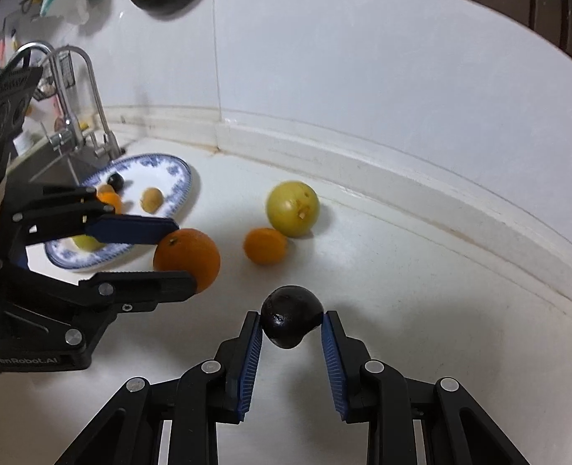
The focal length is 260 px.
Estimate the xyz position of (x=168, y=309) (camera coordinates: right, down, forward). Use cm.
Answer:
(-9.3, 5.9, 18.0)

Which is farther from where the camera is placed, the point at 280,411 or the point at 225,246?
the point at 225,246

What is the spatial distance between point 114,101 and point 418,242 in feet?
2.198

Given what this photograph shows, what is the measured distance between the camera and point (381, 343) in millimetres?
164

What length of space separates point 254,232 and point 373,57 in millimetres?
201

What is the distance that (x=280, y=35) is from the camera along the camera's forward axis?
0.220 m

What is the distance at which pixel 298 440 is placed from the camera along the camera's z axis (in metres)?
0.117

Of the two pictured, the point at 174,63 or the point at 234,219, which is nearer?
the point at 234,219

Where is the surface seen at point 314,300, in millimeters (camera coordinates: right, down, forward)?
(13, 31, 114)

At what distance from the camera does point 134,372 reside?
0.460 ft

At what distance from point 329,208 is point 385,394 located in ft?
0.732

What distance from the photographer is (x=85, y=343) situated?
6.9 centimetres

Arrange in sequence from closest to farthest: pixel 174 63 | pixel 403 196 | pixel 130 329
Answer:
pixel 130 329
pixel 403 196
pixel 174 63

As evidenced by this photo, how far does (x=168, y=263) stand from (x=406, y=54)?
0.256 metres

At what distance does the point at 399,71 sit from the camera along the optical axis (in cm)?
19.0

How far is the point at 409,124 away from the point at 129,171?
0.368m

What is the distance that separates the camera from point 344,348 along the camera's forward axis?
0.279ft

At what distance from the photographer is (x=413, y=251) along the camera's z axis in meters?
0.228

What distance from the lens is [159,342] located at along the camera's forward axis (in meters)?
0.160

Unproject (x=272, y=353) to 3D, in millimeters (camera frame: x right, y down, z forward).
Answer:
(-10, 82, 160)

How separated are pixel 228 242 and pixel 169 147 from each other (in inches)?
10.30

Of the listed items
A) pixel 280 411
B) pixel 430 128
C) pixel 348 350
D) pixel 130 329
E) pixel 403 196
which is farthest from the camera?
pixel 403 196

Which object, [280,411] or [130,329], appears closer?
[280,411]
